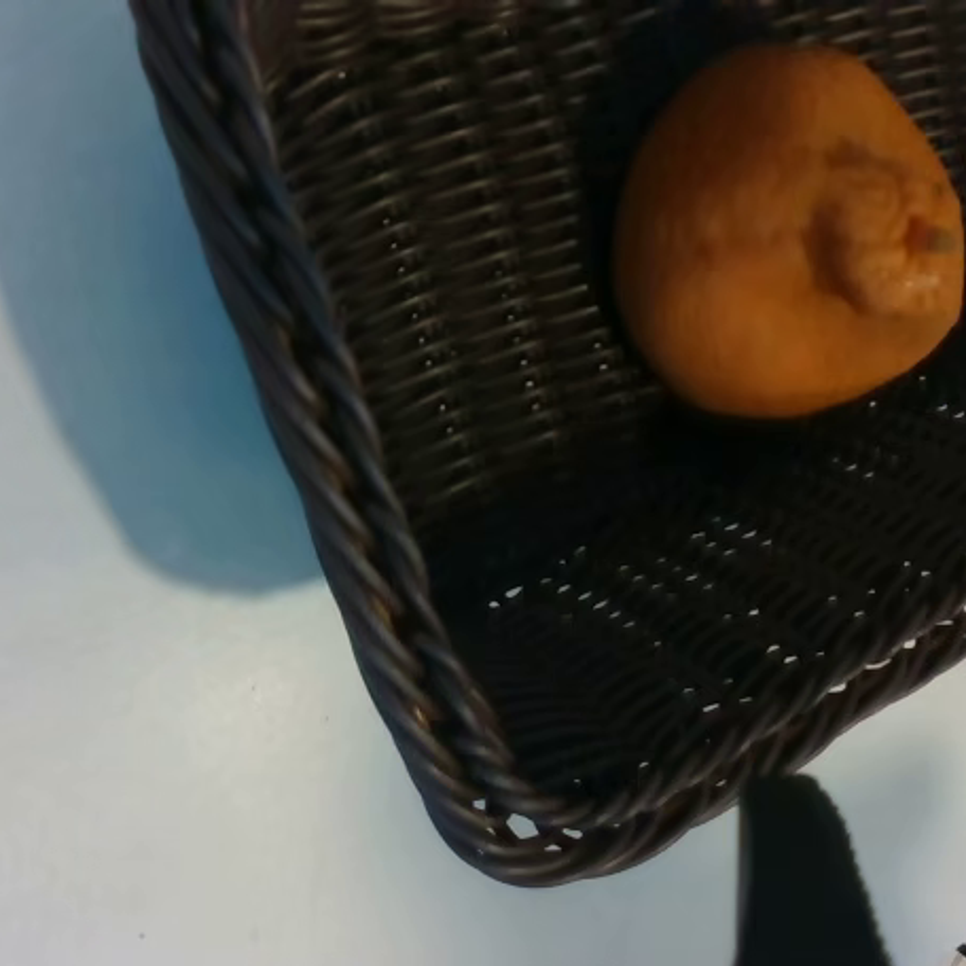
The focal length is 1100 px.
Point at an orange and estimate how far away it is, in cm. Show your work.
Location: (784, 234)
Opposite edges: (682, 92), (878, 387)
Size in pixels = √((878 − 682)² + (387 − 92)²) = 354 px
True size ≈ 7.9 cm
Depth = focal length × true size / size in pixels = 1100 × 7.9 / 354 = 24.5 cm
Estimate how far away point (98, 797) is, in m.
0.23
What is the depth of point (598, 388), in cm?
25.8
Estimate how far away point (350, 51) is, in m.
0.22
